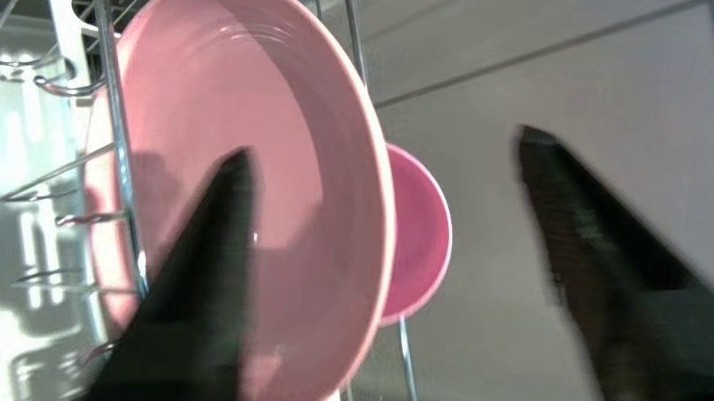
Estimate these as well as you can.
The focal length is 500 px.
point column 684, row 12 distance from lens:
285 mm.
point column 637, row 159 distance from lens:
317 mm.
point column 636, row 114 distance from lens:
314 mm.
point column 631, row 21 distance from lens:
307 mm.
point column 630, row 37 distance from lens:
309 mm.
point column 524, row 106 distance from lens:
367 mm.
